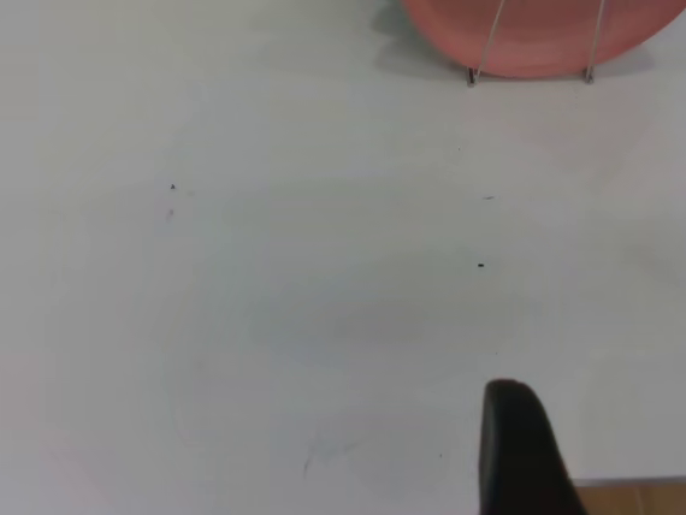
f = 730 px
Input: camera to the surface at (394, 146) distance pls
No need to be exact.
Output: 524 mm
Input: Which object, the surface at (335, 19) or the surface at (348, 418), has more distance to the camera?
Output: the surface at (335, 19)
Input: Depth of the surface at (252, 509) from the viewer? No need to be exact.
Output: 419 mm
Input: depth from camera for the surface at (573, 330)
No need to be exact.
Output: 459 mm
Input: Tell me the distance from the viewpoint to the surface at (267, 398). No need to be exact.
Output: 447 mm
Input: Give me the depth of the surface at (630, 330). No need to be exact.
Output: 457 mm
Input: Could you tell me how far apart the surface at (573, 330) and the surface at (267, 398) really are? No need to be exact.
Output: 194 mm
